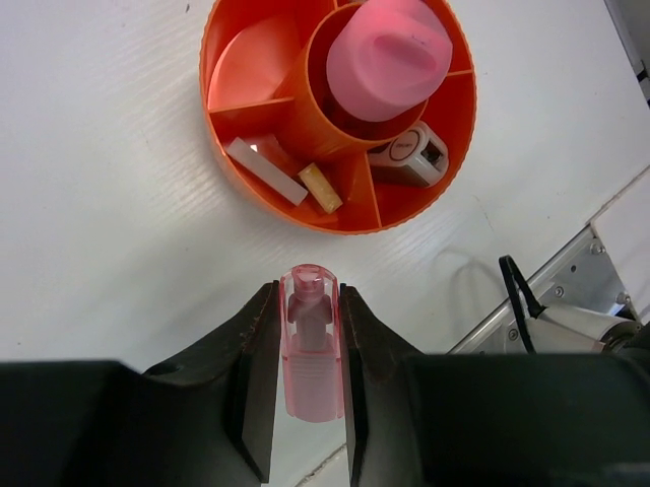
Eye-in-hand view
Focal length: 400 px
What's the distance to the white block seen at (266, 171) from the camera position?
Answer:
239 mm
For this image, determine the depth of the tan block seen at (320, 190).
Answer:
245 mm
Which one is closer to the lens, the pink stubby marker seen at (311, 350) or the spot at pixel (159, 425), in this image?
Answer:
The spot at pixel (159, 425)
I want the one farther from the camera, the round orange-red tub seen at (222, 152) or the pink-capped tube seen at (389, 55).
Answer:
The round orange-red tub
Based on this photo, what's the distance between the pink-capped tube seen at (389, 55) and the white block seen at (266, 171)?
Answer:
116 mm
